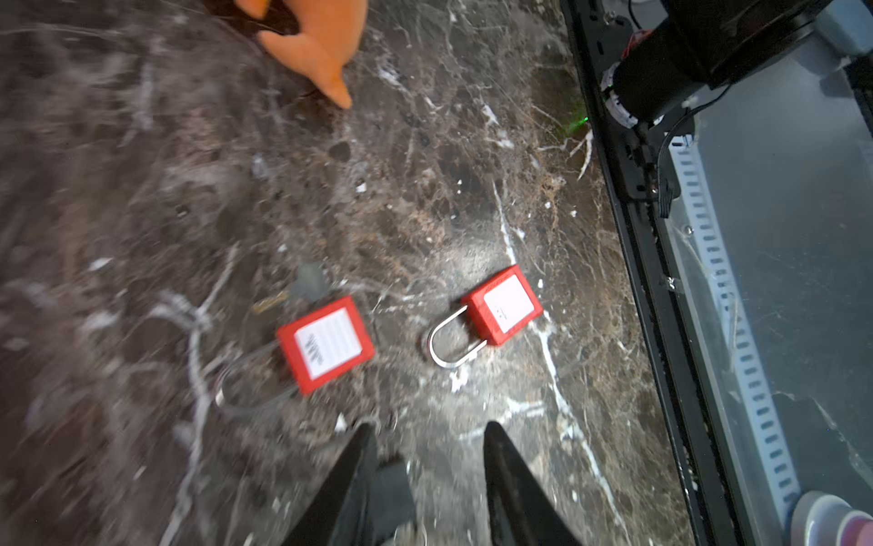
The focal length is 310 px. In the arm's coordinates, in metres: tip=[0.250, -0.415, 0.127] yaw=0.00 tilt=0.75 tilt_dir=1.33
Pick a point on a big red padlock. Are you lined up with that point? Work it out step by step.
Big red padlock: at (501, 305)
Where the gripper would land if it went straight down: (386, 393)
Offset right in the picture ≈ 0.077 m
Offset up in the picture ≈ 0.053 m
Picture right, in the arm's axes = (cos(yaw), sin(yaw)) = (cos(0.00), sin(0.00)) = (1.000, 0.000)
Picture up, in the arm's axes = (-sin(yaw), cos(yaw)) = (0.000, 1.000)
Move = offset right × picture right + offset up × picture up = 0.077 × (1.000, 0.000) + 0.053 × (0.000, 1.000) = (0.077, 0.053) m
Goal = tip + move = (0.250, -0.415) + (0.077, 0.053) = (0.327, -0.362) m
Distance to move = √(0.077² + 0.053²) = 0.093 m
Lined up (within 0.02 m)? 0.093 ≥ 0.02, so no
